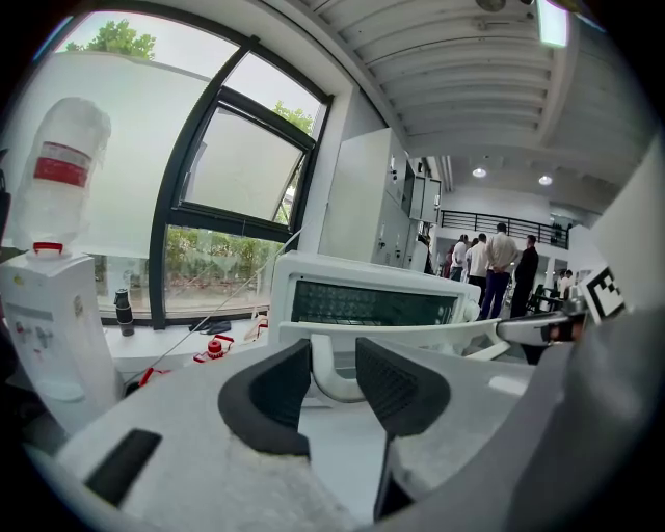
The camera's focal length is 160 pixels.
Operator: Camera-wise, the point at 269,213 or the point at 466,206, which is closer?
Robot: the point at 269,213
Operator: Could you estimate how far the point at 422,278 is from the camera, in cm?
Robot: approx. 23.3 centimeters
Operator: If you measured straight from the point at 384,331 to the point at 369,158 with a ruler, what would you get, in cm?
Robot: approx. 106.4 centimeters
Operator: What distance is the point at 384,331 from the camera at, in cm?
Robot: approx. 12.1 centimeters
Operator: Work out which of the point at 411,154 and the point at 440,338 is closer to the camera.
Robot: the point at 440,338
